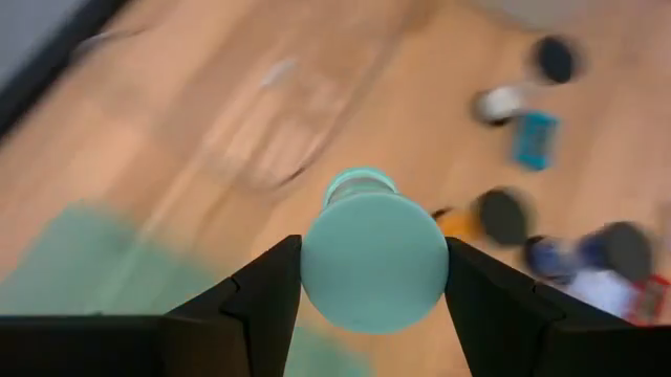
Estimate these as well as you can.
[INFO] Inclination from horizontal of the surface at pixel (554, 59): 1°
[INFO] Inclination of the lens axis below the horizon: 73°
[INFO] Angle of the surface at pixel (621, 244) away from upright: 87°
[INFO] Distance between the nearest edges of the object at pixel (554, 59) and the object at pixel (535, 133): 0.059 m
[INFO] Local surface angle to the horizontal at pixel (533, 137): 14°
